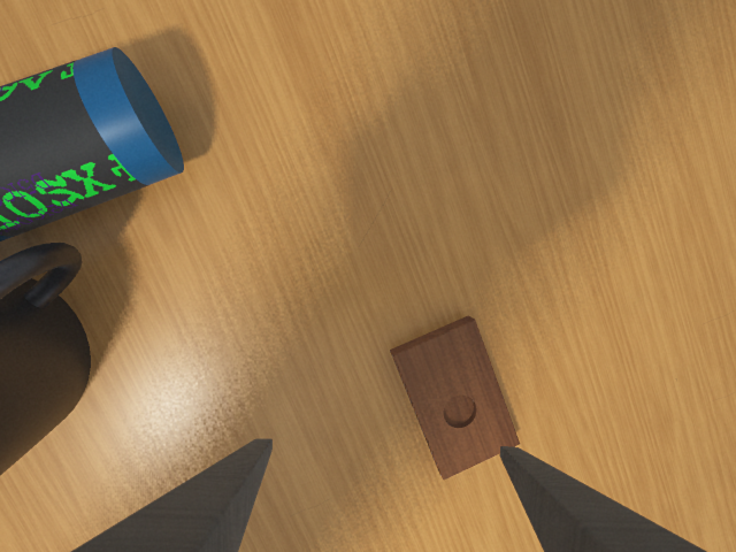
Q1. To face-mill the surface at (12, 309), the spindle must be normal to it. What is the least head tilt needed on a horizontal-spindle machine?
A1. 1°

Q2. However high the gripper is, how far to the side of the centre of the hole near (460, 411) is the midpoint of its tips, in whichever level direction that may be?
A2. 67 mm

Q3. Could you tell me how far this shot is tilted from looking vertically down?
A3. 11°

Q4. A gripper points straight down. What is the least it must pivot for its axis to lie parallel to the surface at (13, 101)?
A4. 63°

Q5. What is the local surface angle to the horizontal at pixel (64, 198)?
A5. 61°

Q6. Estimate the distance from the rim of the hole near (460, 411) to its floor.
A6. 4 mm

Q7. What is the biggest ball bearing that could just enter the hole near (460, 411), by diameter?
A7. 19 mm

